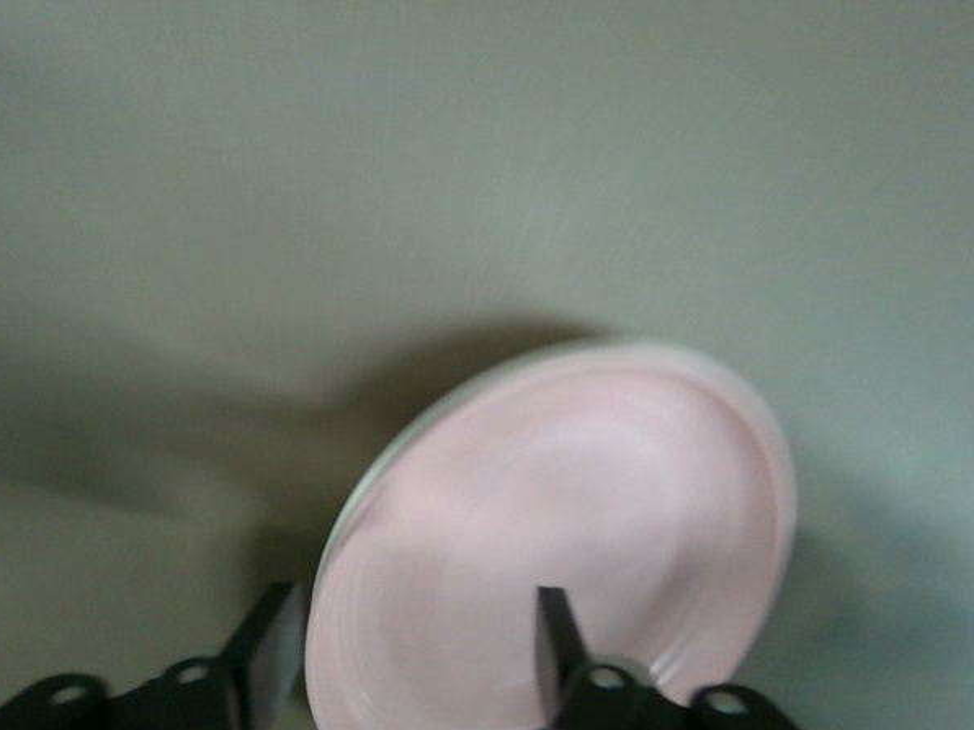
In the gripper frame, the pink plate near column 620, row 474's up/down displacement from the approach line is 0.029 meters up.
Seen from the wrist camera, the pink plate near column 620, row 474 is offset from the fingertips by 0.069 meters right.
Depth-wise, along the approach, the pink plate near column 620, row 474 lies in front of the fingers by 0.067 meters.
